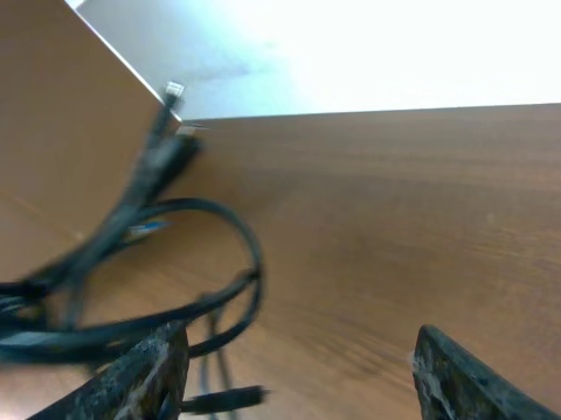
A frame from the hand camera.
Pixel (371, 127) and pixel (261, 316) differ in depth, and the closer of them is pixel (261, 316).
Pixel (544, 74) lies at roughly 47cm from the camera.
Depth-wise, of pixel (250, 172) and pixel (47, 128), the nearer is pixel (250, 172).
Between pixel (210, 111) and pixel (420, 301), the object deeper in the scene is pixel (210, 111).
